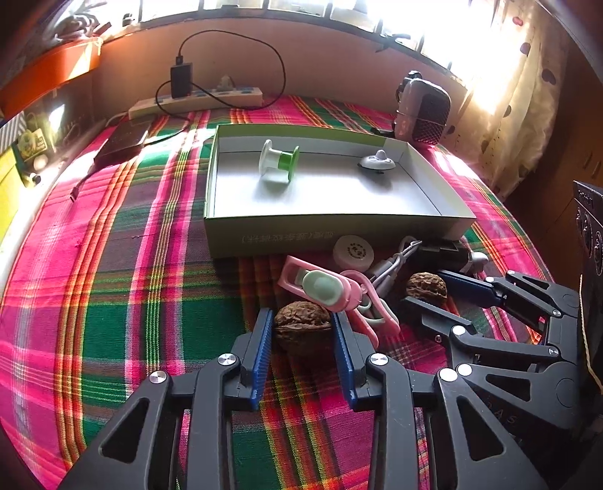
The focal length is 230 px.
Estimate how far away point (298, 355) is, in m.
0.112
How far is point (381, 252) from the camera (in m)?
0.173
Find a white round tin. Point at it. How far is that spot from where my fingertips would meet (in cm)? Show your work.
Where the fingertips would meet: at (301, 316), depth ≈ 13.1 cm
White round tin: at (352, 251), depth ≈ 14.5 cm
Ahead = object depth - fingertip depth = 14.5 - 13.1 = 1.4 cm
Right of the fingertips ≈ 3.3 cm
Down from the fingertips ≈ -3.8 cm
Distance = √(ahead² + right² + down²) = √(1.4² + 3.3² + (-3.8)²) = 5.2 cm
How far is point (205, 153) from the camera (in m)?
0.225
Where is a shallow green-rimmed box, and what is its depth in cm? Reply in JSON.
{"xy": [339, 232], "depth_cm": 15.0}
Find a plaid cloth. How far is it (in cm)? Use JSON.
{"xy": [113, 264], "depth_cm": 12.7}
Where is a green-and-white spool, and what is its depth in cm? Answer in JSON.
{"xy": [279, 160], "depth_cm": 19.3}
